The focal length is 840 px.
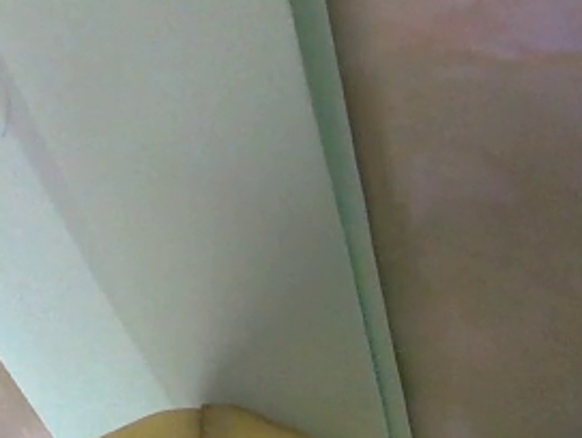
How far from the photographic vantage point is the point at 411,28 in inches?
2.57

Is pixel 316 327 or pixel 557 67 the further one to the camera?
pixel 316 327

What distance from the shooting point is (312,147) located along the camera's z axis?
0.240 feet

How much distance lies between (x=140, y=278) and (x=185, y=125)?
0.073 ft

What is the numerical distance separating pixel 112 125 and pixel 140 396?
35mm

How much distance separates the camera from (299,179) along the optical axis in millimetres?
75

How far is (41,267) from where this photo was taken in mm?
111

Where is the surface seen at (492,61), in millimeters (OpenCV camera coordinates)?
(15, -12, 62)

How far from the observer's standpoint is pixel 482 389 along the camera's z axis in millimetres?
73

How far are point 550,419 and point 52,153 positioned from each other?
6.2 centimetres

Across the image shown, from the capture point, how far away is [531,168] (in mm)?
63

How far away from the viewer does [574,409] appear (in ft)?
0.222

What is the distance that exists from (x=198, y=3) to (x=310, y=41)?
0.040 feet

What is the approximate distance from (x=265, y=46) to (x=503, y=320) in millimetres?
30

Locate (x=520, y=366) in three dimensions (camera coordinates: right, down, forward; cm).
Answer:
(1.8, 1.1, 6.9)

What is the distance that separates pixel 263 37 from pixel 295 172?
12mm

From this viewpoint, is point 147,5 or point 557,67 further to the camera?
point 147,5

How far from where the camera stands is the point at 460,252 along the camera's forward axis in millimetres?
70

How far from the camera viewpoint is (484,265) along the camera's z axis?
68mm

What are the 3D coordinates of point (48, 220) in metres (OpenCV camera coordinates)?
(-0.031, 0.000, 0.105)
